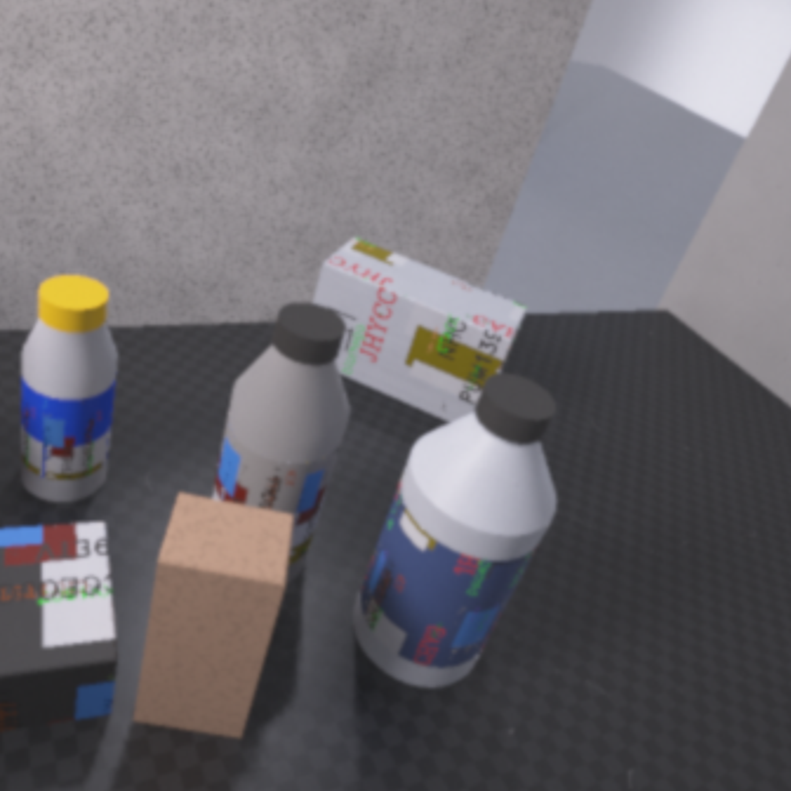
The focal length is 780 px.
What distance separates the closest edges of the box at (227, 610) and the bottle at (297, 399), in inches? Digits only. 1.7
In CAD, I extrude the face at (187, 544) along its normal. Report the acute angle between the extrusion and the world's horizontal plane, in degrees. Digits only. 90
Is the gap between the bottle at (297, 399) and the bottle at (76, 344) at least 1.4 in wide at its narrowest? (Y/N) Y
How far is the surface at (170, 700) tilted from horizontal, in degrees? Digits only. 90
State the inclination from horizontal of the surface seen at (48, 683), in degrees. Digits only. 90
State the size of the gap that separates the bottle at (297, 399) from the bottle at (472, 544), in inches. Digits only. 1.3
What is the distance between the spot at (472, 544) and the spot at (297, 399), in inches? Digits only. 3.7
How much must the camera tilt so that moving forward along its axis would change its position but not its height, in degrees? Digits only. 34
